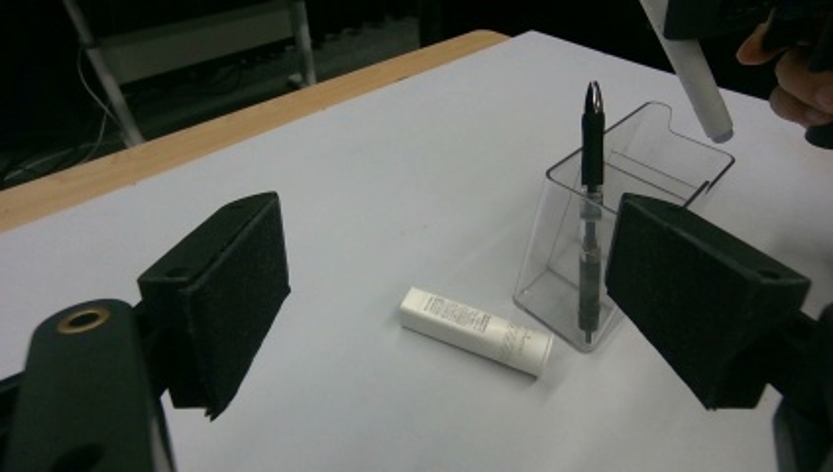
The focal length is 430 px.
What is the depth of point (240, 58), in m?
2.082
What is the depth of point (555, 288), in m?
0.243
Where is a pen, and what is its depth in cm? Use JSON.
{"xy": [594, 111], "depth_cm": 22.1}
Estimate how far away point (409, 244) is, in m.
0.321
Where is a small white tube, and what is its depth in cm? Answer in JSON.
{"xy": [454, 323], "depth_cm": 24.4}
